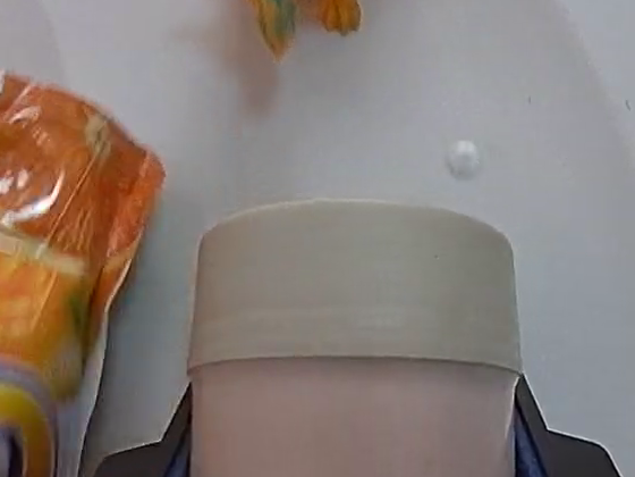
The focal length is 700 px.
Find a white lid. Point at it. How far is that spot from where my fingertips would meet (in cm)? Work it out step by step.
Where the fingertips would meet: at (363, 414), depth ~ 12.9 cm
White lid: at (378, 281), depth ~ 8.7 cm
Ahead = object depth - fingertip depth = 8.7 - 12.9 = -4.2 cm
Right of the fingertips ~ 0.1 cm
Down from the fingertips ~ -2.9 cm
Distance = sqrt(ahead**2 + right**2 + down**2) = sqrt((-4.2)**2 + 0.1**2 + (-2.9)**2) = 5.1 cm
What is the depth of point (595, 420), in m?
0.120
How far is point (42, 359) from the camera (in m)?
0.101
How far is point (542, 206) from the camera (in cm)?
13.8
